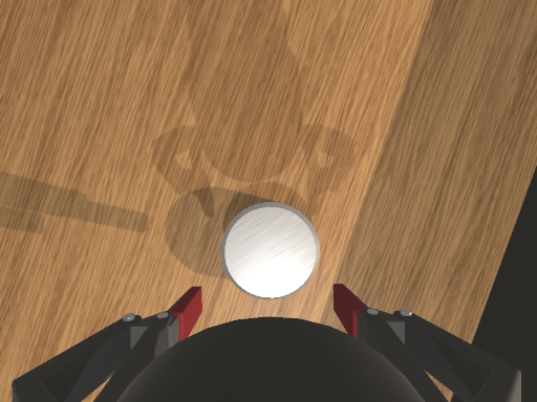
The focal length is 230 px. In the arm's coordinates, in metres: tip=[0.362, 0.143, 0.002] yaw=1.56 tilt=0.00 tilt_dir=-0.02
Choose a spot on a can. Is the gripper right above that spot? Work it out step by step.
Can: at (270, 250)
Going straight down, the gripper lands at: (267, 270)
Gap right in the image ≈ 0.003 m
Gap up in the image ≈ 0.017 m
Image right, in the arm's axes = (cos(yaw), sin(yaw)) = (cos(1.56), sin(1.56)) = (0.011, 1.000)
Image up, in the arm's axes = (-sin(yaw), cos(yaw)) = (-1.000, 0.011)
Move = gap right × image right + gap up × image up = 0.003 × (0.011, 1.000) + 0.017 × (-1.000, 0.011) = (-0.017, 0.003) m
New position = tip + move = (0.362, 0.143) + (-0.017, 0.003) = (0.345, 0.146) m
Distance to move = √((-0.017)² + 0.003²) = 0.017 m
Lined up (within 0.02 m)? 0.017 < 0.02, so yes
